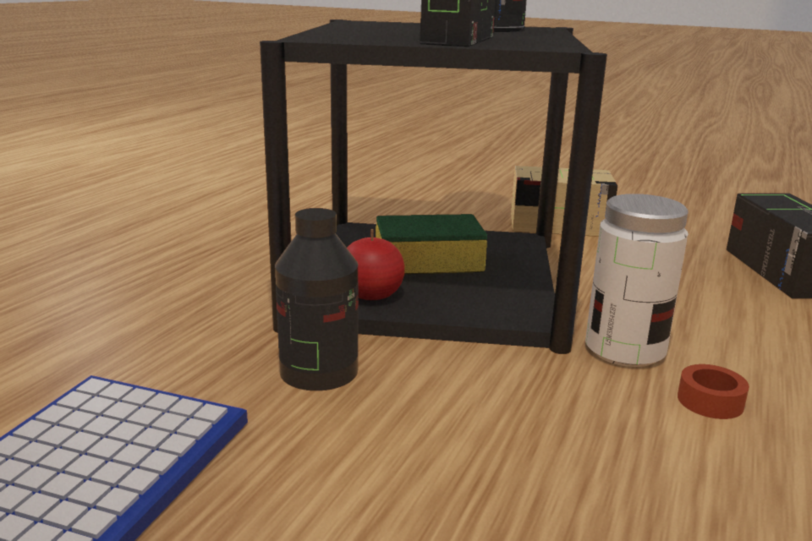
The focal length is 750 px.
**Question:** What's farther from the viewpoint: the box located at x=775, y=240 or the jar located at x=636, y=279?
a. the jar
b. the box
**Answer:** b

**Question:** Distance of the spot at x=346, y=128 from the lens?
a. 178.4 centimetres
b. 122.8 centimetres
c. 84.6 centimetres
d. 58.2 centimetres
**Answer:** c

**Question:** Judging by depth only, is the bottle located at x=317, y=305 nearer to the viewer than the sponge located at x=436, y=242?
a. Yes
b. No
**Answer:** a

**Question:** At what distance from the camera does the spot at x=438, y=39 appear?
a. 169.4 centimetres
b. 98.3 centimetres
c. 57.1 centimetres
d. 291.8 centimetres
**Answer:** c

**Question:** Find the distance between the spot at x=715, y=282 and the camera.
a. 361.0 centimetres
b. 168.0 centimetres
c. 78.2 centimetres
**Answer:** c

